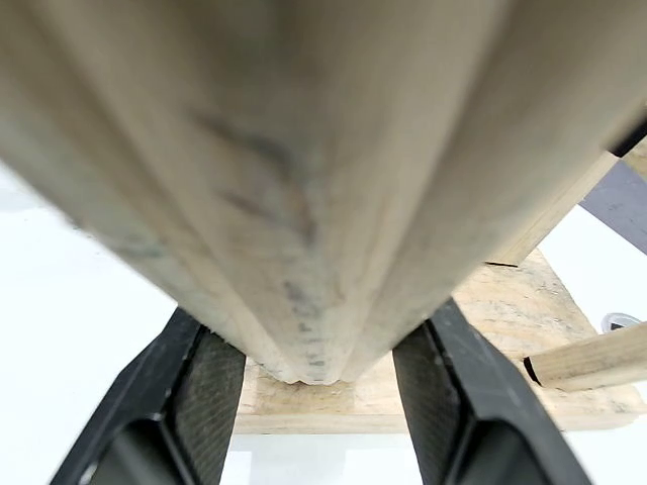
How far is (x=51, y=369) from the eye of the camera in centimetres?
15.0

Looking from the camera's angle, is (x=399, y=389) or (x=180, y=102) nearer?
(x=180, y=102)

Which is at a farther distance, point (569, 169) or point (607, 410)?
point (607, 410)

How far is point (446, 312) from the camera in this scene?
67 millimetres

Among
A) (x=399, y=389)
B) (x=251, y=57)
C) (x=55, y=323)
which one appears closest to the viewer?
(x=251, y=57)

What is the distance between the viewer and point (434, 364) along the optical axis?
61mm

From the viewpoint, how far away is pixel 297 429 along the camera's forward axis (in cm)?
13.2

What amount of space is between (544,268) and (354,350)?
0.646 ft

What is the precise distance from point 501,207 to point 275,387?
0.347ft

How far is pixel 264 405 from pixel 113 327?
0.109 meters

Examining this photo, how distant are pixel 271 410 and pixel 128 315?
0.369 feet

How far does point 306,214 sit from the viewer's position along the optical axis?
0.126 ft

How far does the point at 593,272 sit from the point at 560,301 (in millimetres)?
115

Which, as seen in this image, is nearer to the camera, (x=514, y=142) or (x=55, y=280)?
(x=514, y=142)

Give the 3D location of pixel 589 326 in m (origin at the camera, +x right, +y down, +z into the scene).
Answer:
(0.162, 0.038, 0.183)

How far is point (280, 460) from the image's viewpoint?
0.133 m

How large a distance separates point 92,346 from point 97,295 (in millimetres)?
33

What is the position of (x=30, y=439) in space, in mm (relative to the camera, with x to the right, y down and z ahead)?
(-125, 77, 130)

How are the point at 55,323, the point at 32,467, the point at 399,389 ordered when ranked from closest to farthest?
the point at 399,389 < the point at 32,467 < the point at 55,323

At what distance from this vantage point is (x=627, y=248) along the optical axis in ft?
0.975

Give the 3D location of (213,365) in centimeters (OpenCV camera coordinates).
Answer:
(-2.3, 2.3, 6.7)

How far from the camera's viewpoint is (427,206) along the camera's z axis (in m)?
0.038

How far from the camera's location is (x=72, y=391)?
0.146m
